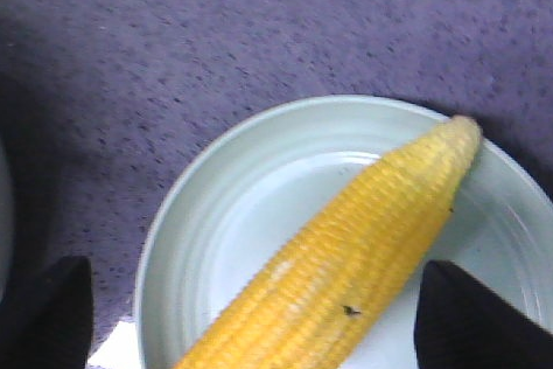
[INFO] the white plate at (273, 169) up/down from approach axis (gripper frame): down: 3 centimetres
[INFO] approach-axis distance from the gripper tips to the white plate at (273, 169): 15 centimetres
